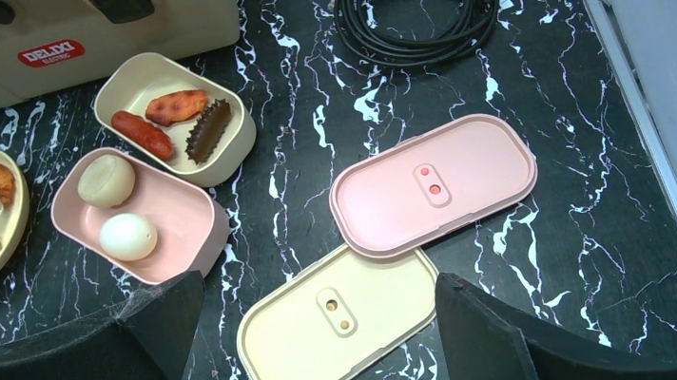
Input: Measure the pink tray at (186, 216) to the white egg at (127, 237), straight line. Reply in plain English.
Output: The 3D distance between the pink tray at (186, 216) and the white egg at (127, 237) comes to 6.2 cm.
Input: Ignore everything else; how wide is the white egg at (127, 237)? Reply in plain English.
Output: The breadth of the white egg at (127, 237) is about 5.2 cm.
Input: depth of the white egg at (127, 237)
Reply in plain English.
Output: The estimated depth of the white egg at (127, 237) from the camera is 39.0 cm.
